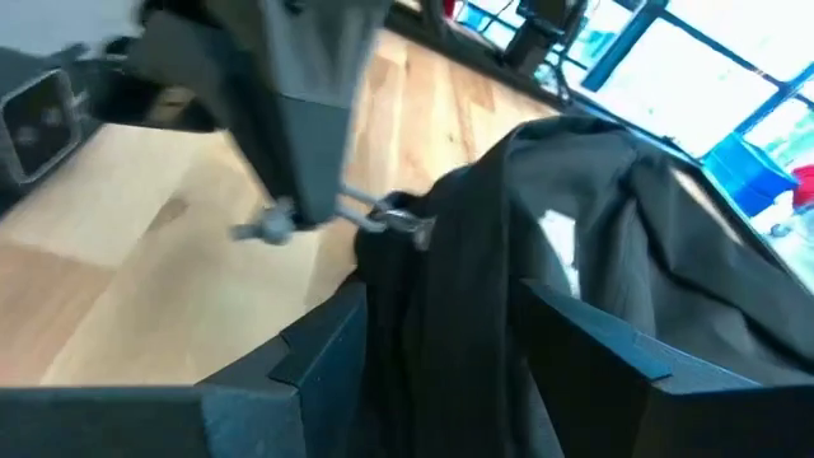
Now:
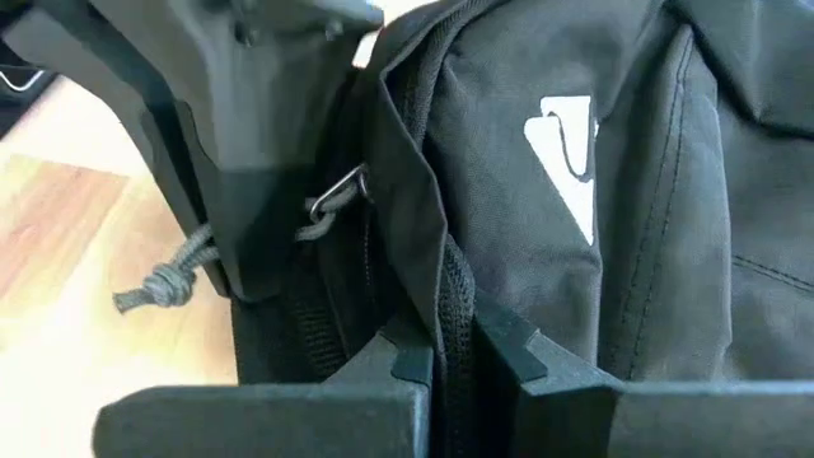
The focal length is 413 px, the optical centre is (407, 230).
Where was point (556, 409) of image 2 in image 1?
on the gripper
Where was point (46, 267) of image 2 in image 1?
[42, 359]
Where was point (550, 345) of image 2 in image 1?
on the gripper
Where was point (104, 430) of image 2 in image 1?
on the gripper
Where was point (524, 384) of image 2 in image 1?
on the gripper
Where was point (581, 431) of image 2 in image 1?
on the gripper
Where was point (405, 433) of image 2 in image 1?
on the gripper
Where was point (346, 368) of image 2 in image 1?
on the gripper
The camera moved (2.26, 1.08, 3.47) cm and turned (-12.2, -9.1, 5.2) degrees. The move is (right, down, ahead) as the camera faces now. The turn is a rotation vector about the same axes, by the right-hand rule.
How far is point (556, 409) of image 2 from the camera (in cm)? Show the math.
Match in image 1: it moves with the camera, so can't triangulate
Depth by eye ≈ 4.6 cm
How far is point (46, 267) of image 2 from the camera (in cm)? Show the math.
Match in image 1: (42, 359)
Lens distortion: small
Without the rotation = (42, 359) rotated by (12.2, 9.1, -5.2) degrees = (165, 283)
Shift in x = 165 - 46 = 119 px
Pixels from centre = 165 - 407 = -242 px
Depth = (focal length × move right - pixels from centre × move ahead) / shift = (413 × 2.26 - (-242) × 3.47) / 119 = (933.38 - (-839.74)) / 119 = 1773.12 / 119 = 14.9 cm
